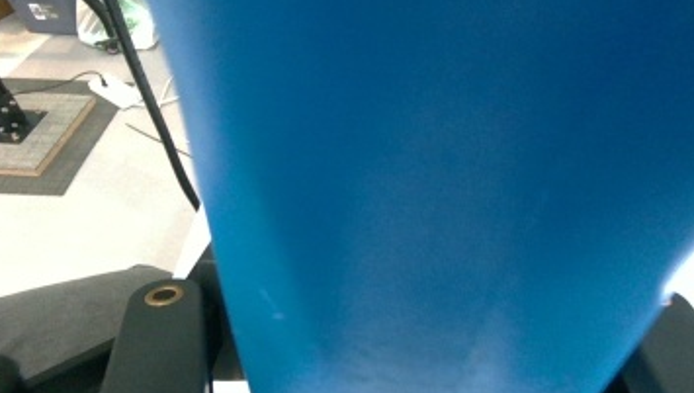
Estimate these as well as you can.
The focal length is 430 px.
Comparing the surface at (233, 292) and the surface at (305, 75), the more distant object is the surface at (233, 292).
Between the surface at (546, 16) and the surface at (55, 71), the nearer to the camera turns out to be the surface at (546, 16).
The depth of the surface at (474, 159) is four centimetres.
